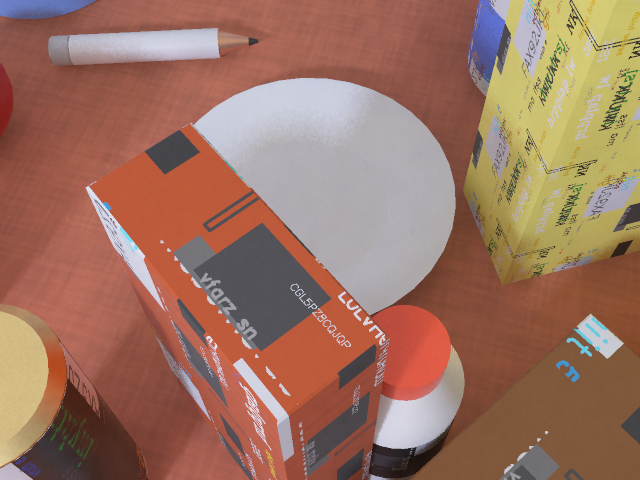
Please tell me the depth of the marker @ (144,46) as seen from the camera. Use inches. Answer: The marker @ (144,46) sits about 18.1 in away.
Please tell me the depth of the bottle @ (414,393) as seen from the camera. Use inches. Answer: The bottle @ (414,393) sits about 10.9 in away.
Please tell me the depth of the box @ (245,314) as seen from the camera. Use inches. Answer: The box @ (245,314) sits about 8.3 in away.
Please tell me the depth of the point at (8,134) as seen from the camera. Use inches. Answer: The point at (8,134) sits about 17.7 in away.
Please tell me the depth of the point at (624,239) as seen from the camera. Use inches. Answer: The point at (624,239) sits about 15.4 in away.
